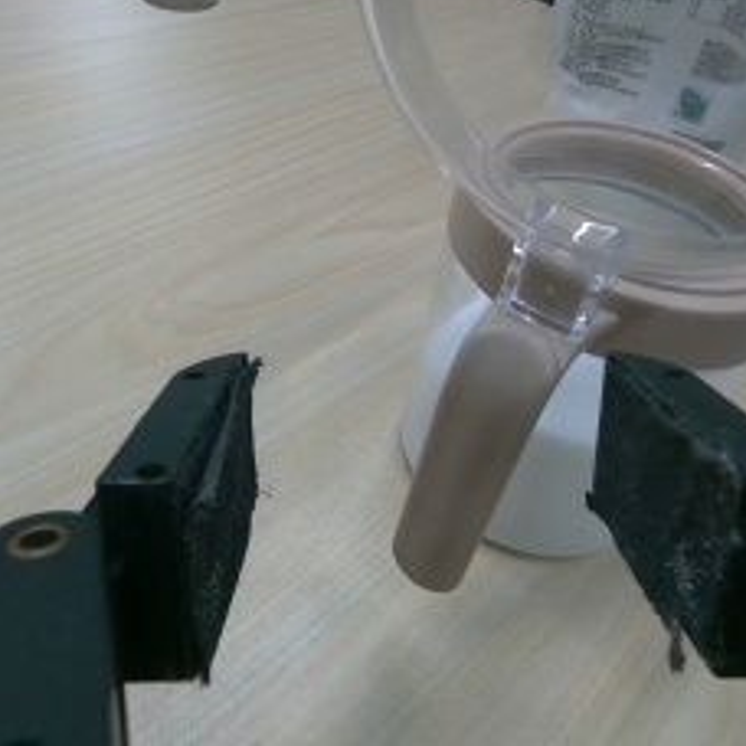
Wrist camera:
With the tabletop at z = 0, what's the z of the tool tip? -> 8.5 cm
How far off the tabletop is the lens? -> 16.5 cm
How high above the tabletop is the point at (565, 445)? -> 4.5 cm
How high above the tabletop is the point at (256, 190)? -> 0.0 cm
